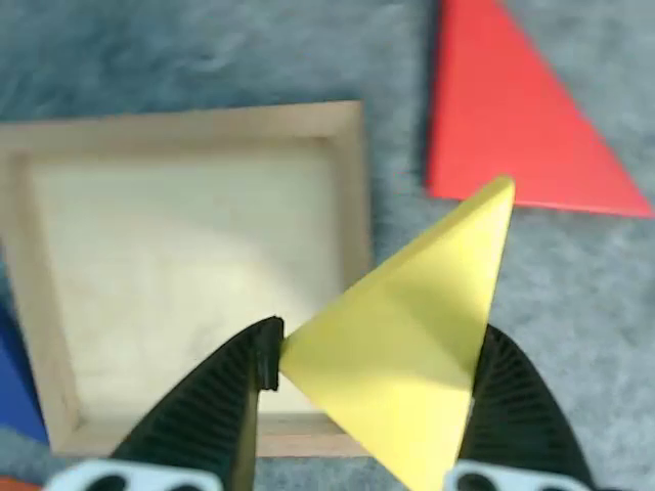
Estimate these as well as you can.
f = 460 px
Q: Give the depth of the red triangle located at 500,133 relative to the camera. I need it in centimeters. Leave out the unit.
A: 13.9
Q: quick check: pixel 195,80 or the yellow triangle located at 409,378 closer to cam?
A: yellow triangle located at 409,378
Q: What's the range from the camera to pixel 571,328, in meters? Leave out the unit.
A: 0.157
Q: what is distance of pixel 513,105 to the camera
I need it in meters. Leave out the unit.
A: 0.137
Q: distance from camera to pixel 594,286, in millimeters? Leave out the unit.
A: 153
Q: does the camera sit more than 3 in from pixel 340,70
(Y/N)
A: Y
